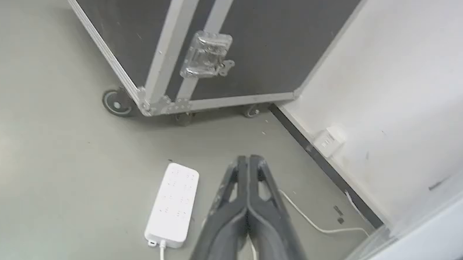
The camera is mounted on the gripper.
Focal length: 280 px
The width of the power strip at (166, 231) is 3.8 inches.
Between the power strip at (166, 231) and the wall socket, the lens is nearest to the power strip.
The straight-line distance between the wall socket at (329, 141) and the power strip at (166, 231) is 29.7 inches.
